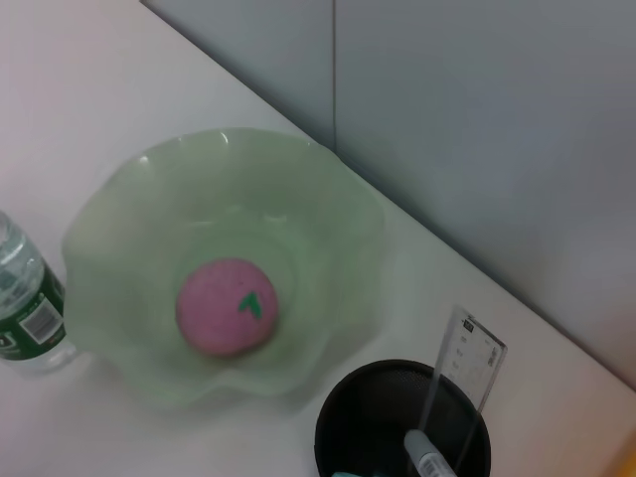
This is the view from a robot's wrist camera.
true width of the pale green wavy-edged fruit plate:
205mm
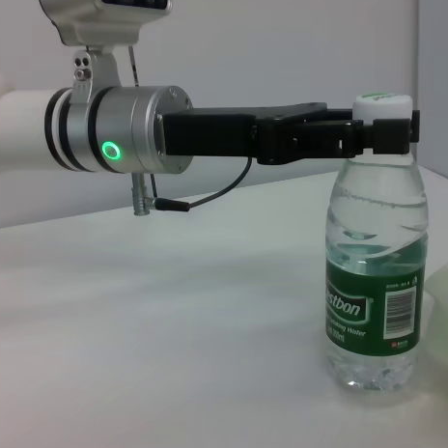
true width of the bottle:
54mm
